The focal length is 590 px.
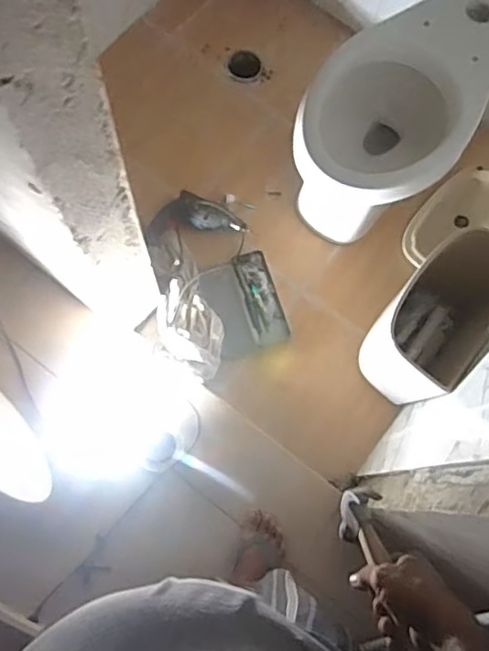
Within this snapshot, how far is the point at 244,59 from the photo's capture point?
70.68 inches

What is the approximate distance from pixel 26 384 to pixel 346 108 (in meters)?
1.076

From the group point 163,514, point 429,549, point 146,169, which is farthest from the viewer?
point 146,169

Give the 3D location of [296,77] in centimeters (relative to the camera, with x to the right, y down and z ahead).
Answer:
(15.3, -73.5, 177.3)

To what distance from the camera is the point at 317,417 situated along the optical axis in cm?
158.7

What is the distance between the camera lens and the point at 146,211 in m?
1.653

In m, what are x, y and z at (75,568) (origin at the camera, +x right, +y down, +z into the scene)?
(-0.392, 0.563, 1.346)

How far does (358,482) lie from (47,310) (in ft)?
2.930

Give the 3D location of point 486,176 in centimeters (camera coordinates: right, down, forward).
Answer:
(68.1, -41.9, 168.4)

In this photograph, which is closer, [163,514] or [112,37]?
[163,514]

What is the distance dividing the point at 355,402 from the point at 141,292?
630 mm

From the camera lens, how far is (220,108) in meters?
1.778

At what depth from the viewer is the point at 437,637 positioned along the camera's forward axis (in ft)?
1.796

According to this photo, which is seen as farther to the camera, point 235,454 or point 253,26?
point 253,26

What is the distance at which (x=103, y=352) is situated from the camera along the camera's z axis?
1531 mm

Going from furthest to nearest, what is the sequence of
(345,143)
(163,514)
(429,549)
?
1. (345,143)
2. (163,514)
3. (429,549)

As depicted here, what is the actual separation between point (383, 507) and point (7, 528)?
818mm

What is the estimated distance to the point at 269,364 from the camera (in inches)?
64.47

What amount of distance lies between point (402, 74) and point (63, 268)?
94.6cm

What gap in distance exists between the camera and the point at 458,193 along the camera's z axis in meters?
1.711

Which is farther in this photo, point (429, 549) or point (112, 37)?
point (112, 37)

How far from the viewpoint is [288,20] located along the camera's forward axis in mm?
1819

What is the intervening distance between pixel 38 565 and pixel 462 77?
147.4 cm
